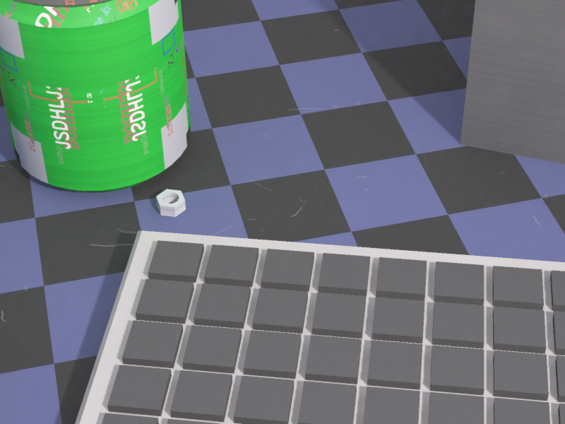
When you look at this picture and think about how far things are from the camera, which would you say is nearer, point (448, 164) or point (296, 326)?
point (296, 326)

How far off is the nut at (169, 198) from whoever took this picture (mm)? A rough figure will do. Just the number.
447

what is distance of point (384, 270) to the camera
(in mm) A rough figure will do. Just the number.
394

